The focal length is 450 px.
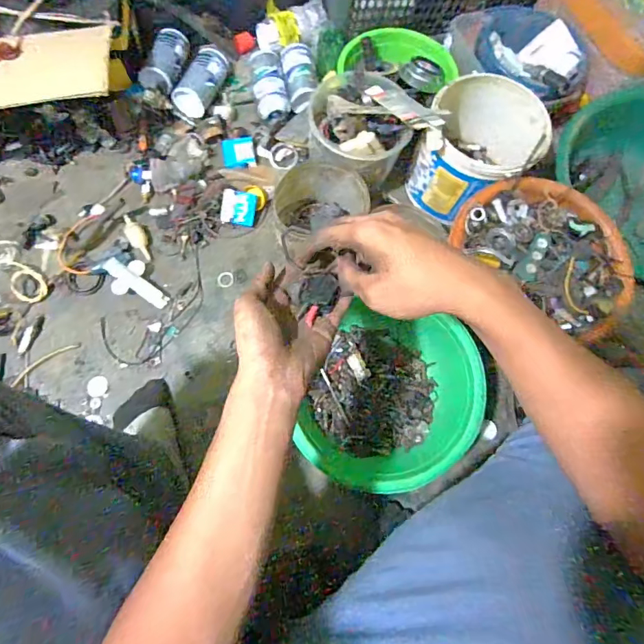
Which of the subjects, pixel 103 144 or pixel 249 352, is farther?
pixel 103 144

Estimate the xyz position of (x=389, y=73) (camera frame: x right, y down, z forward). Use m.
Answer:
(0.131, -0.491, 0.837)

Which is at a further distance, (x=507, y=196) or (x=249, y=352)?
(x=507, y=196)

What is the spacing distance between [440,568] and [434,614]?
0.034 m

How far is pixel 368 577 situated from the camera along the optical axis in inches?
16.98

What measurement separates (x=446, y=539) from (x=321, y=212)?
0.542 metres

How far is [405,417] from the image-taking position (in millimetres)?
701

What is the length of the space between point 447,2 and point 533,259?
572mm

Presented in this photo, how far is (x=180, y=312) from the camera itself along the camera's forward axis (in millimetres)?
756

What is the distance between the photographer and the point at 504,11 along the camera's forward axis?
0.810 meters

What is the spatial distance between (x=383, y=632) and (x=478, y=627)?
76 millimetres

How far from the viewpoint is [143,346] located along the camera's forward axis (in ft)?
2.435

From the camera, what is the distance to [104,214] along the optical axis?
2.541ft

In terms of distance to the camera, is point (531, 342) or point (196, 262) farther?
point (196, 262)

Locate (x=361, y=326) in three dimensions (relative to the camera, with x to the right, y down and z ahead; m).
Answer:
(0.062, 0.002, 0.725)

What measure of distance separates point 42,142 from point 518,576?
938 mm

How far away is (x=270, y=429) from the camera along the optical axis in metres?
0.371

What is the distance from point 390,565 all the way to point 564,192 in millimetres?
570

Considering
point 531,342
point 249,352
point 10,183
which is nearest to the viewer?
point 531,342

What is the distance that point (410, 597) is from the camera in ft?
1.348

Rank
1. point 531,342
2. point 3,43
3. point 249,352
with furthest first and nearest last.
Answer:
point 3,43
point 249,352
point 531,342

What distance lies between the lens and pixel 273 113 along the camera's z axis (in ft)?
2.705

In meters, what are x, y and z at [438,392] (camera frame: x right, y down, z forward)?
(0.178, 0.102, 0.720)
